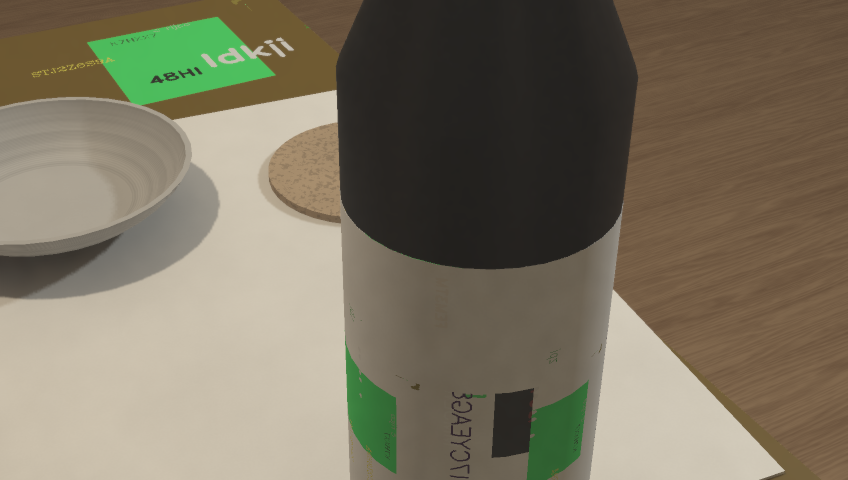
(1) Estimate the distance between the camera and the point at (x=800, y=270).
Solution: About 1.737 meters.
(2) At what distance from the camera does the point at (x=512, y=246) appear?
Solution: About 0.285 meters.
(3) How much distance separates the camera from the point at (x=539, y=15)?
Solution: About 0.265 meters.
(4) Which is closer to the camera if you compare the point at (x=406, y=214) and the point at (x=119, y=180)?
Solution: The point at (x=406, y=214).
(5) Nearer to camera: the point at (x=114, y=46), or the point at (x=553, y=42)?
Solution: The point at (x=553, y=42).
